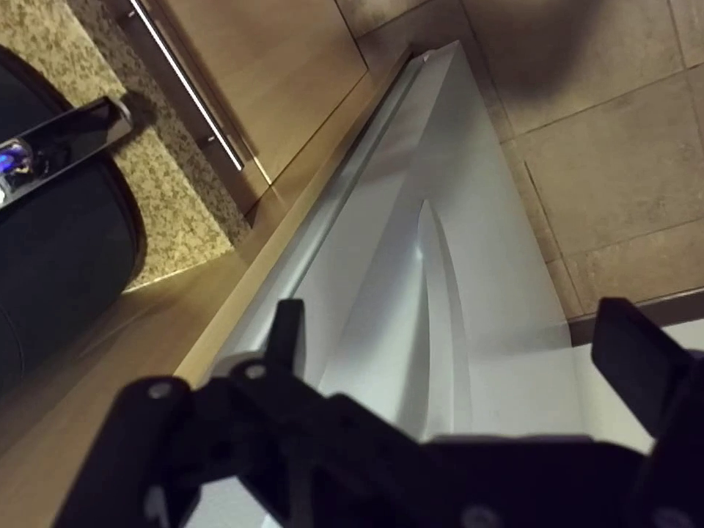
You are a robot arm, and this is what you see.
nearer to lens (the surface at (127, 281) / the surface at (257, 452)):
The surface at (257, 452).
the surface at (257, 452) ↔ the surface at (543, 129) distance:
47.4 in.
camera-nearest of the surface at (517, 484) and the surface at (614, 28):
The surface at (517, 484).
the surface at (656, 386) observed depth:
5.2 in.
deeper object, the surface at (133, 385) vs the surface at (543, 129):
The surface at (543, 129).
